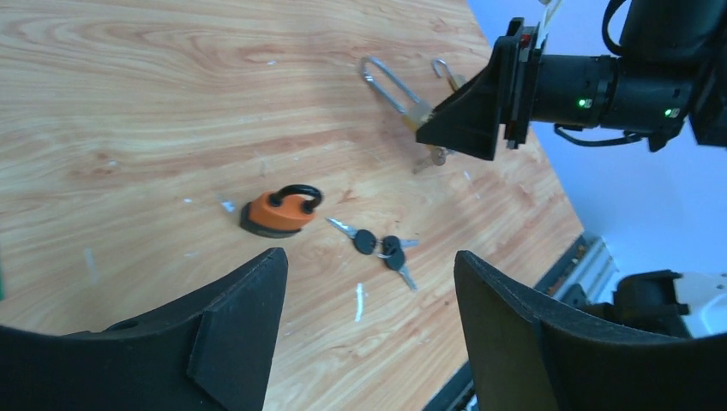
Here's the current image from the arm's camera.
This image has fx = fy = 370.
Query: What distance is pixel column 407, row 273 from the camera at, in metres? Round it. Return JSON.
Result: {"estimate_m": 0.37}
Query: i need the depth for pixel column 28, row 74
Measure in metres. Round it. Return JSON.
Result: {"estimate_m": 0.23}
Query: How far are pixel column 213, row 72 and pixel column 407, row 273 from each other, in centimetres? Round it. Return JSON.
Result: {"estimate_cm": 25}
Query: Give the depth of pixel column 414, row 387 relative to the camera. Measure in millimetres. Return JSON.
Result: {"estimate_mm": 329}
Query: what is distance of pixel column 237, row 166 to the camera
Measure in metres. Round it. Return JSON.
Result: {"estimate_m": 0.30}
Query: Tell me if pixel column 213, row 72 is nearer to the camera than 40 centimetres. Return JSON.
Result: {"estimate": true}
